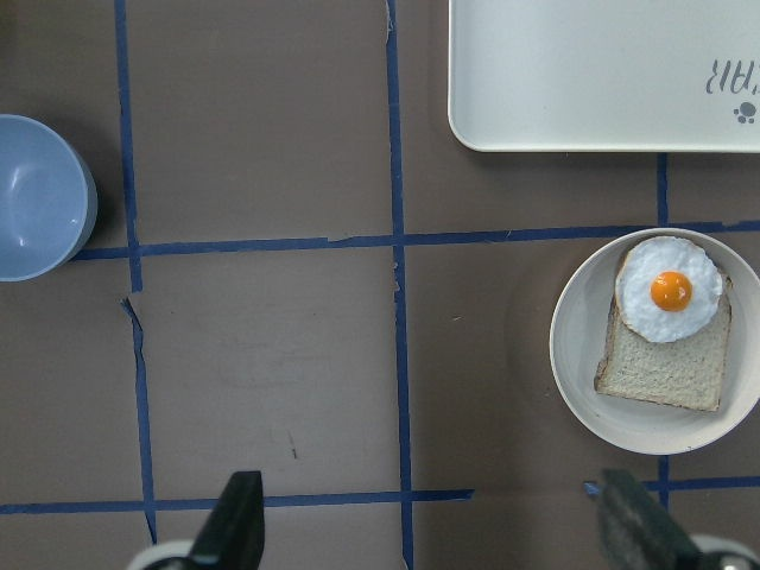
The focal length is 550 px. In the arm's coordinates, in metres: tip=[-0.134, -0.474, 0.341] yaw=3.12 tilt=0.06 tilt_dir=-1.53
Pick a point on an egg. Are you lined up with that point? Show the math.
Egg: pixel (669, 284)
Going straight down, the gripper lands at: (398, 330)
Error right in the picture ≈ 0.229 m
Error up in the picture ≈ 0.041 m
Picture right, in the arm's axes = (cos(yaw), sin(yaw)) = (cos(3.12), sin(3.12)) = (-1.000, 0.022)
Picture up, in the arm's axes = (-sin(yaw), cos(yaw)) = (-0.022, -1.000)
Move = error right × picture right + error up × picture up = 0.229 × (-1.000, 0.022) + 0.041 × (-0.022, -1.000) = (-0.230, -0.036) m
Target = tip + move = (-0.134, -0.474) + (-0.230, -0.036) = (-0.364, -0.510) m
Distance to move = √((-0.230)² + (-0.036)²) = 0.233 m
Lined up (within 0.02 m)? 0.233 ≥ 0.02, so no
